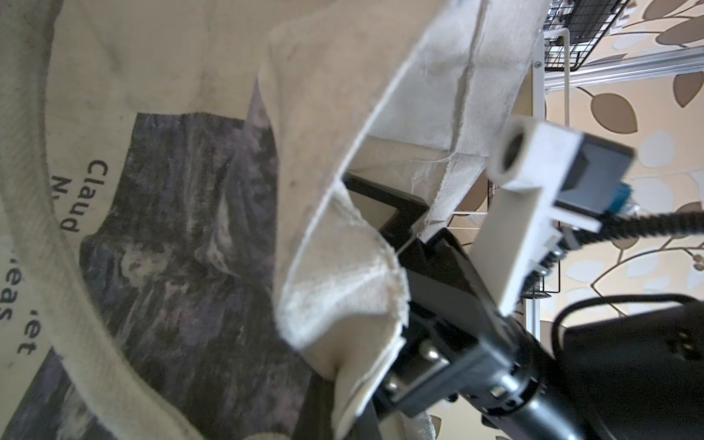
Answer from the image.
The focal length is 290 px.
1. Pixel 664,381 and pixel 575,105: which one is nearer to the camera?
Pixel 664,381.
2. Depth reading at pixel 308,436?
2.5 inches.
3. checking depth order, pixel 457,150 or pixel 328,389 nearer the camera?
Pixel 328,389.
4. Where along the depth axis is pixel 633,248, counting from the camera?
27.3 inches.
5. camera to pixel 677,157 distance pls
27.0 inches.
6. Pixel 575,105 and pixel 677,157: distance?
9.0 inches.
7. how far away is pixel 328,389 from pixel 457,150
6.2 inches.
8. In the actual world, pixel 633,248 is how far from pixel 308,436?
35.8 inches.
